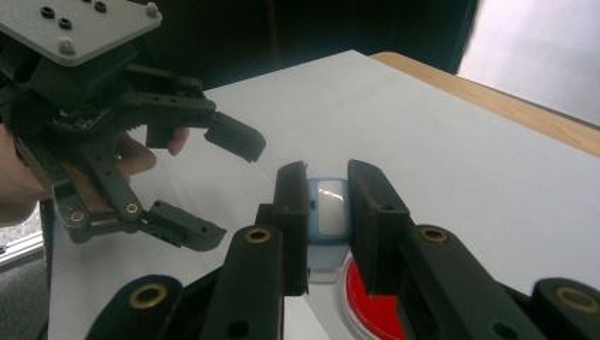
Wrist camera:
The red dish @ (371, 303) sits 20.0 centimeters from the camera.
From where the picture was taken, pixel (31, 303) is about 96.4 centimeters away.
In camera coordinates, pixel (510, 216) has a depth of 26.6 centimeters.
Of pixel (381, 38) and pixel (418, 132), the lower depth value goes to pixel (418, 132).
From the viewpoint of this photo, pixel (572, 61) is 123.6 centimeters away.
